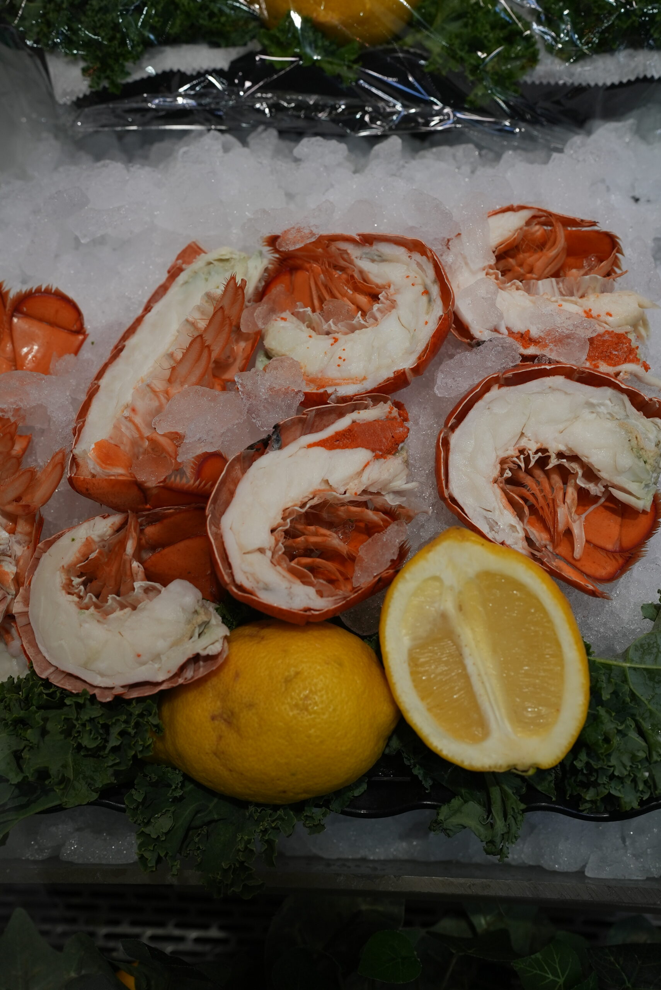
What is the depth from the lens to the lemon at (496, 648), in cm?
34.4
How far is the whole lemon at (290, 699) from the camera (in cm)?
35.0
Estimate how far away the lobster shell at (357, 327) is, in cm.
45.5
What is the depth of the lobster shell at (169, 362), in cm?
44.1
